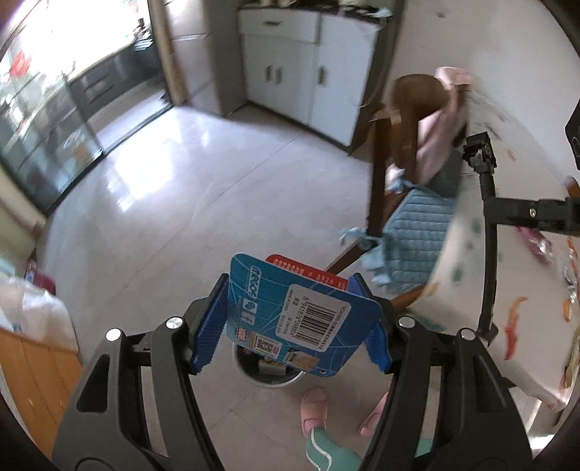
What distance separates the blue card package seen at [297, 311] from point [233, 219]?
Answer:
~1024 millimetres
Camera distance of point [309, 381]?
Answer:
~709 millimetres
Tell me which of point [233, 219] and point [439, 263] sits nearer to the lens.
Answer:
point [439, 263]
